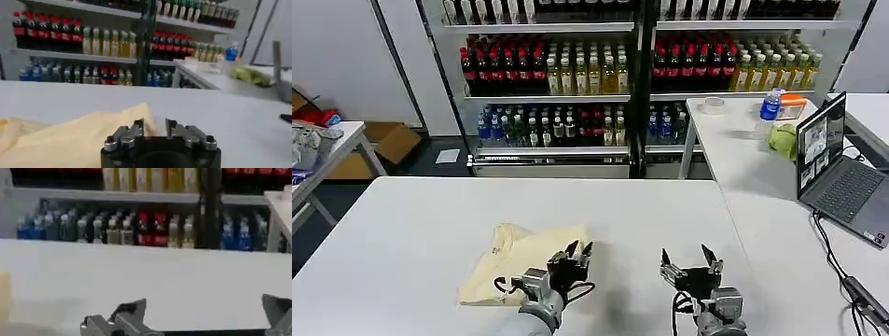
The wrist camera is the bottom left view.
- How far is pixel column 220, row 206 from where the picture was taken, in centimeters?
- 120.3cm
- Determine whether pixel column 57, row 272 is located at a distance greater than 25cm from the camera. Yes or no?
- yes
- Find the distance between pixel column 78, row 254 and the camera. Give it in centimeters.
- 59.9cm
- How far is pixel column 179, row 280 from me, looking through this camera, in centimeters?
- 49.1cm
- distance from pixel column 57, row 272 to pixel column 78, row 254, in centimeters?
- 7.3cm
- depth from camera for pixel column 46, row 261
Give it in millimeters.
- 575mm
